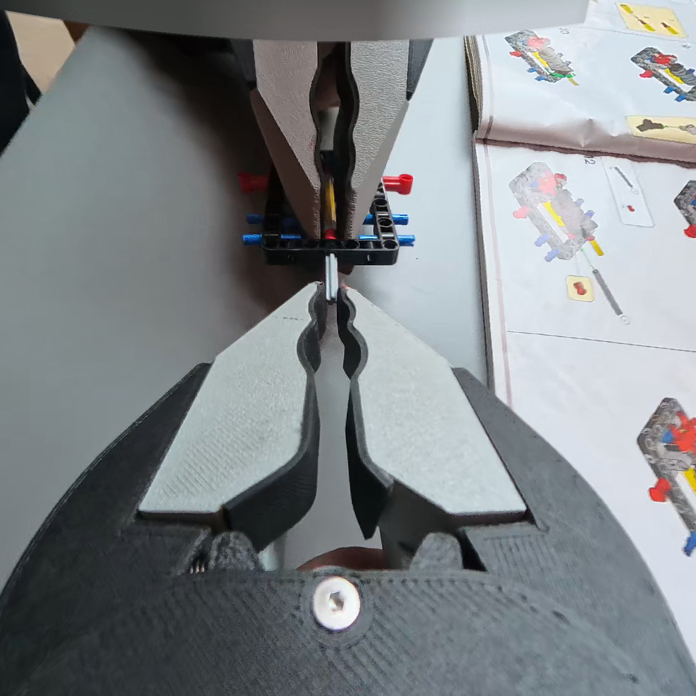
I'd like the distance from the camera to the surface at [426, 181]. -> ~236 millimetres
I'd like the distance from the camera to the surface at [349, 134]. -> ~152 millimetres
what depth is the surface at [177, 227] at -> ~209 millimetres
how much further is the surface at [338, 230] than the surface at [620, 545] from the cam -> ~105 millimetres
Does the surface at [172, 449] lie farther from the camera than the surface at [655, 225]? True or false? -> false
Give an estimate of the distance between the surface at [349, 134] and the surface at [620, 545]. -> ~150 millimetres
